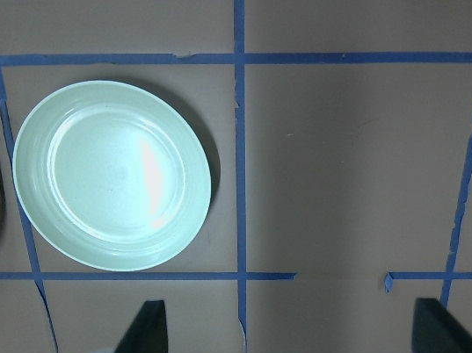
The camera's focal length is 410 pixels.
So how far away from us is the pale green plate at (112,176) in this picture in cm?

42.8

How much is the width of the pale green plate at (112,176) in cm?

19.8

